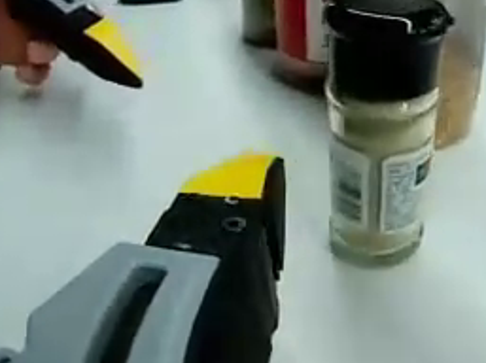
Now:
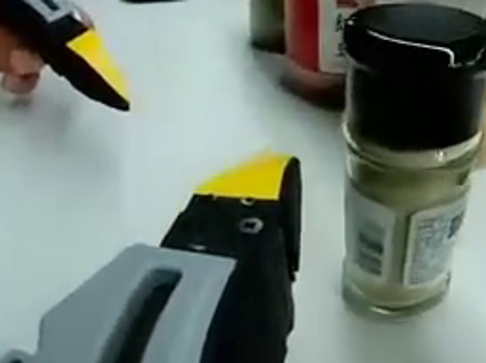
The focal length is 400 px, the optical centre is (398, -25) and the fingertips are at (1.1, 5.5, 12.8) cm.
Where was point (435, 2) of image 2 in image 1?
out of view
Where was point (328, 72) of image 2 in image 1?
[315, 61]
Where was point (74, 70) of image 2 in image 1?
[89, 55]
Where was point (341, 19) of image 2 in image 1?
[324, 7]
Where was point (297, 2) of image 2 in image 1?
[287, 0]
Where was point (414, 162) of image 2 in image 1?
[383, 113]
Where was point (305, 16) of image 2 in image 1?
[294, 11]
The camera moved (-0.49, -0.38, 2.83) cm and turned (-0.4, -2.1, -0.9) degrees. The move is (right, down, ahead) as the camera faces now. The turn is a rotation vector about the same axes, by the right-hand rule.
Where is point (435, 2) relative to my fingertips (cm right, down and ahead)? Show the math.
In image 1: out of view, so can't triangulate
Depth by eye ≈ 18.1 cm
Right of the camera = (x - centre x) · depth / focal length = (435 - 398) · 18.1 / 400 = 1.7 cm
Down from the camera = (y - centre y) · depth / focal length = (2 - (-25)) · 18.1 / 400 = 1.2 cm
From the fingertips = (right, down, depth) - fingertips = (1.7, 1.2, 18.1) - (1.1, 5.5, 12.8) = (0.6, -4.3, 5.3) cm
Between the fingers? no
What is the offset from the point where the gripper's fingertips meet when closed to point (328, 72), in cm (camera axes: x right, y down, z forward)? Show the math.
In image 1: (315, 61)
Lens distortion: small
Without the rotation = (315, 61) rotated by (0.4, 2.1, 0.9) degrees = (329, 56)
Shift in y = 56 - 72 = -16 px
Pixels from centre = 56 - (-25) = 81 px
Depth = (focal length · move down - pixels from centre · move ahead) / shift = (400 · (-0.38) - 81 · 2.83) / (-16) = (-152 - 229.23) / (-16) = -381.23 / (-16) = 23.8 cm
Right of the camera ≈ -4.3 cm
Down from the camera ≈ 6.0 cm
From the fingertips = (right, down, depth) - fingertips = (-4.3, 6.0, 23.8) - (1.1, 5.5, 12.8) = (-5.4, 0.5, 11.0) cm
Between the fingers? no
